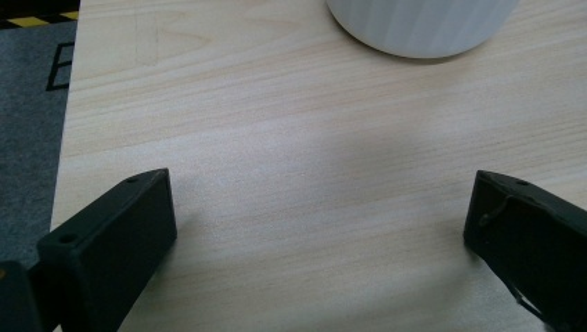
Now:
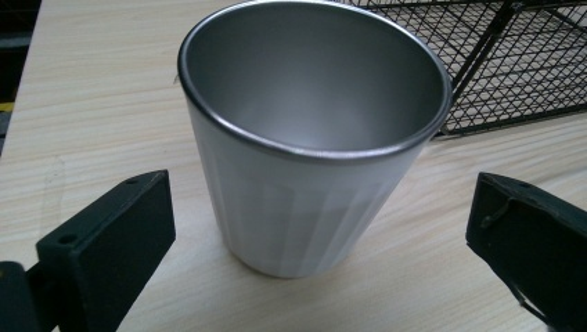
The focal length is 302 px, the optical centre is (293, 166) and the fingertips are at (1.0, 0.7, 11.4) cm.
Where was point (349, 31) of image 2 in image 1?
out of view
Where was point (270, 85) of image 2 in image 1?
out of view
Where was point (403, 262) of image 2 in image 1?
[556, 61]
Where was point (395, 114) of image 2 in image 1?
out of view
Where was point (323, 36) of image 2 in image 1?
out of view
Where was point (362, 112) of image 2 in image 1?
out of view
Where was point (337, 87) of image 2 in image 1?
out of view
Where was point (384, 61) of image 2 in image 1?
out of view
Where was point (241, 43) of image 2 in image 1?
out of view
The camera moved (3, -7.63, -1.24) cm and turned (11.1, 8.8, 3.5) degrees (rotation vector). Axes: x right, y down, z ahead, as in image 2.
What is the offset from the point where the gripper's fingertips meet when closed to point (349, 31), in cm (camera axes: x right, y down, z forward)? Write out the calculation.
Match in image 1: out of view, so can't triangulate
Depth ≈ 12.5 cm
Right of the camera = (x - centre x) × depth / focal length = (349 - 293) × 12.5 / 302 = 2.3 cm
Down from the camera = (y - centre y) × depth / focal length = (31 - 166) × 12.5 / 302 = -5.6 cm
From the fingertips = (right, down, depth) - fingertips = (2.3, -5.6, 12.5) - (1.0, 0.7, 11.4) = (1.3, -6.3, 1.1) cm
Is that point where the fingertips would close? no
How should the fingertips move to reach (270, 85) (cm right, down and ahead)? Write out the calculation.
Match in image 1: out of view, so can't triangulate
Depth ≈ 14.1 cm
Right of the camera = (x - centre x) × depth / focal length = (270 - 293) × 14.1 / 302 = -1.1 cm
Down from the camera = (y - centre y) × depth / focal length = (85 - 166) × 14.1 / 302 = -3.8 cm
From the fingertips = (right, down, depth) - fingertips = (-1.1, -3.8, 14.1) - (1.0, 0.7, 11.4) = (-2.1, -4.5, 2.7) cm
Is that point where the fingertips would close? no
